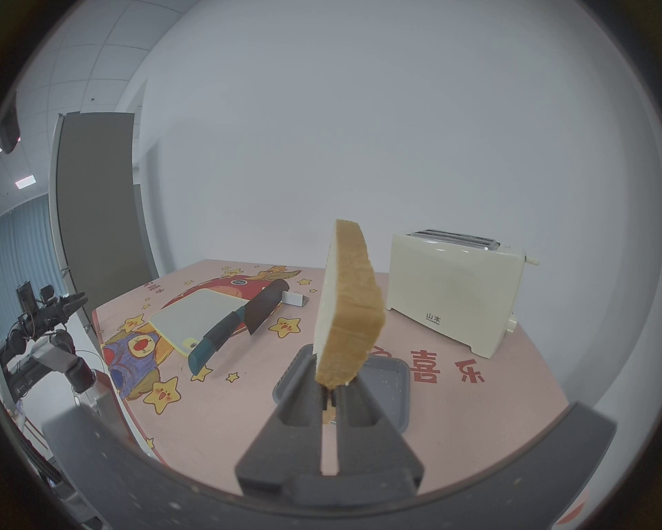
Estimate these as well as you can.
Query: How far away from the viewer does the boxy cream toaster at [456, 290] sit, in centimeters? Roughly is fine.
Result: 22 cm
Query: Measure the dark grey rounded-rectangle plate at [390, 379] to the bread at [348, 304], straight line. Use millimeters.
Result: 208 mm
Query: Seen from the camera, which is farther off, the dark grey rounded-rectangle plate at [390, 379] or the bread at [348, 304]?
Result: the dark grey rounded-rectangle plate
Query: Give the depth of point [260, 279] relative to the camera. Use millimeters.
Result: 535 mm
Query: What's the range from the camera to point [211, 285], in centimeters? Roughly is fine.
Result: 50 cm
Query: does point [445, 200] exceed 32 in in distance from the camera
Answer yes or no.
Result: no
